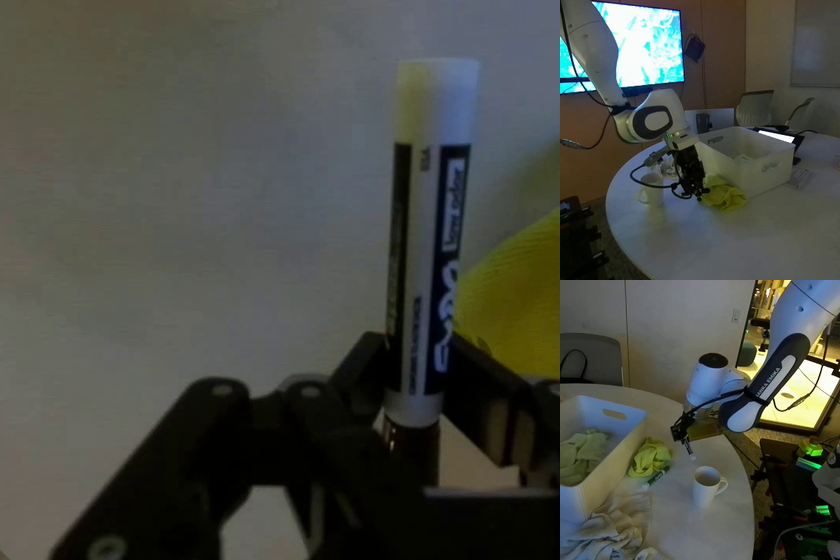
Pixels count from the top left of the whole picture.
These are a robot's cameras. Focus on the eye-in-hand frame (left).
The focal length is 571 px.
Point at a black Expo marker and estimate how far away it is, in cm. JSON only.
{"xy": [431, 226], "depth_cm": 12.6}
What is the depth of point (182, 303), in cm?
26.3
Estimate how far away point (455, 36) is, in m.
0.192
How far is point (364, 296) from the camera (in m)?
0.259
